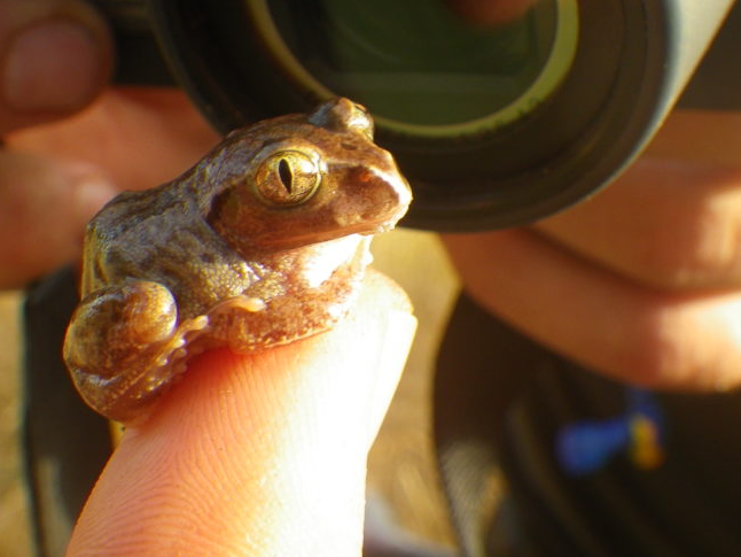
Prompt: Give me the longest visible dimension of the frog. Report lengths in inches.
Response: Roughly 0.9 inches

Prompt: Teleop here, how wide is the frog so I can set the jaws, in inches?
Response: Roughly 0.5 inches

Prompt: what depth is the frog at
Report lengths in inches.
Response: Roughly 3.6 inches

